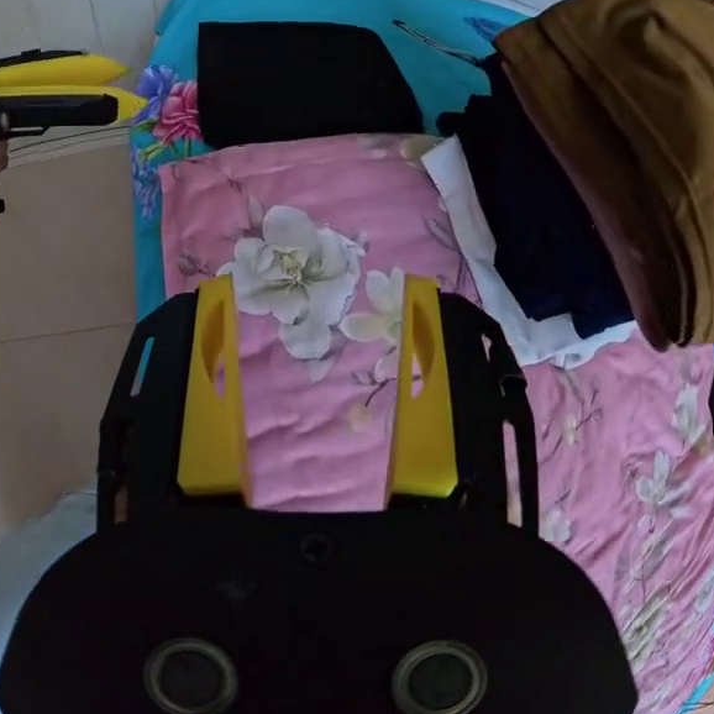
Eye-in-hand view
Guess how far the floor is from the lens. Measure in metres. Not visible? Then just say "NOT_FOUND". about 0.779 meters
Please tell me the depth of the spot at pixel (180, 222) as seen from the camera. Measure in metres. about 0.312 meters
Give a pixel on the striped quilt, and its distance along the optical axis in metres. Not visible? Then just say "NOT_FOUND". NOT_FOUND
